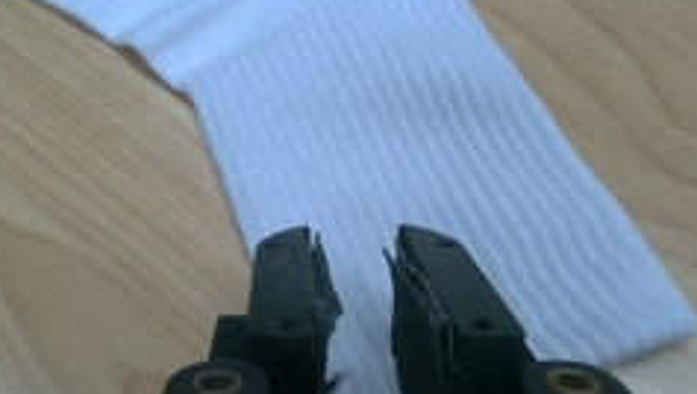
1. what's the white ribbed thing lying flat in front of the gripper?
looks like a sock
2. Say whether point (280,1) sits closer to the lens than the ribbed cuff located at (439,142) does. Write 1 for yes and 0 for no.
0
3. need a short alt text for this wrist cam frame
Black gripper over ribbed white fabric on wood
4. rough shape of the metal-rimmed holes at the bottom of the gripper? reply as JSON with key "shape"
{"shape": "round"}
